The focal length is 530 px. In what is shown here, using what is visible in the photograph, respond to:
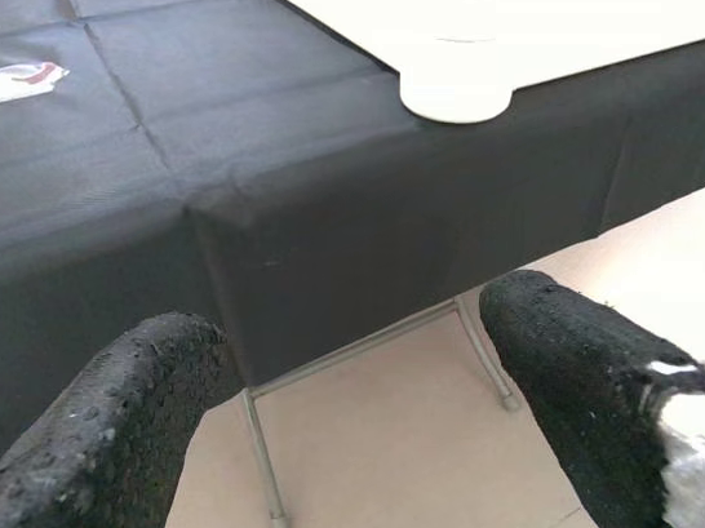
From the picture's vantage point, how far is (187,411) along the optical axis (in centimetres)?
8.4

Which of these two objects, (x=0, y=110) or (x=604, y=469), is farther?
(x=0, y=110)

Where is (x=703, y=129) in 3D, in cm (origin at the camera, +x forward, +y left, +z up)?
(32.1, -20.9, 8.0)

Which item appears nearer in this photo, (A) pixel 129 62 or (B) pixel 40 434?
(B) pixel 40 434

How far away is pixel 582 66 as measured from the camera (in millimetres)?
266

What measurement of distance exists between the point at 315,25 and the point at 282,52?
0.052 meters

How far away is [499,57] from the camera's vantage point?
21.7 centimetres

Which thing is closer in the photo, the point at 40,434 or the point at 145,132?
the point at 40,434

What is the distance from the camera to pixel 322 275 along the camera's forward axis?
24.6 centimetres

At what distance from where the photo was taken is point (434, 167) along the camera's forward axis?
246 mm

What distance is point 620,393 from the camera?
0.066m

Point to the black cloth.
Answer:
(177, 158)

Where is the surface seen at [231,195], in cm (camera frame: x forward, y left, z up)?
(21.8, 5.1, 2.8)

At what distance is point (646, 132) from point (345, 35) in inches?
7.23

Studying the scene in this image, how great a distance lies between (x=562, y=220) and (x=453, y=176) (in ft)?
0.298

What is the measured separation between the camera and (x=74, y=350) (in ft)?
0.677

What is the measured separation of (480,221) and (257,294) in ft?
0.398

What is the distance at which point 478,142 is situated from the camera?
24.9 centimetres
